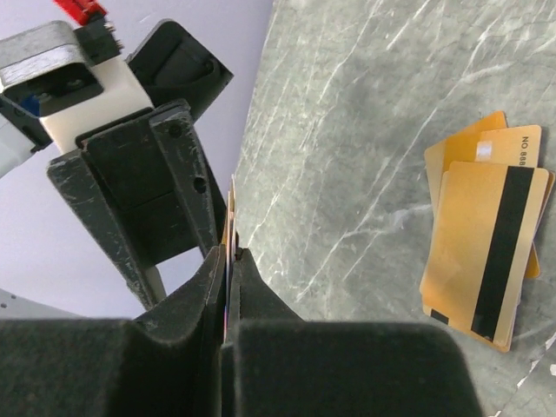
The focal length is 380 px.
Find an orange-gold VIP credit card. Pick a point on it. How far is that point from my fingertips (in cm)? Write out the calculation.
Where the fingertips would meet: pixel (232, 254), depth ~ 14.9 cm
Orange-gold VIP credit card: pixel (493, 195), depth ~ 18.8 cm
Ahead = object depth - fingertip depth = 18.8 - 14.9 = 3.9 cm
Right of the fingertips ~ 12.9 cm
Down from the fingertips ~ -2.4 cm
Total distance = sqrt(ahead**2 + right**2 + down**2) = sqrt(3.9**2 + 12.9**2 + (-2.4)**2) = 13.7 cm
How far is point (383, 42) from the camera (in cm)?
29.0
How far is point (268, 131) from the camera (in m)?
0.511
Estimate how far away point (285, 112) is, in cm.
45.9
